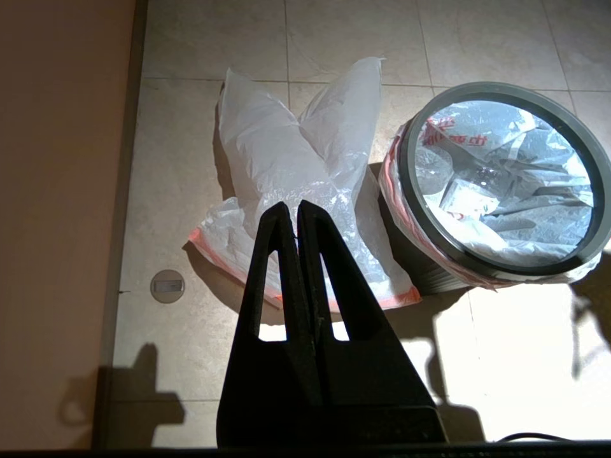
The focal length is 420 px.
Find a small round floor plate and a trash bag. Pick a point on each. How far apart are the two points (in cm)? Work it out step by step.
Small round floor plate: at (167, 287), depth ≈ 76.4 cm
Trash bag: at (297, 158), depth ≈ 62.1 cm
Gap in the image plane ≈ 30.6 cm
Depth gap = 76.4 - 62.1 = 14.3 cm
Total distance = √(gap in the image plane² + depth gap²) = √(30.6² + 14.3²) = 33.8 cm
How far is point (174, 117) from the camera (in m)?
0.897
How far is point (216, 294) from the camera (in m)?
0.767
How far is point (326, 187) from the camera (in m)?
0.586
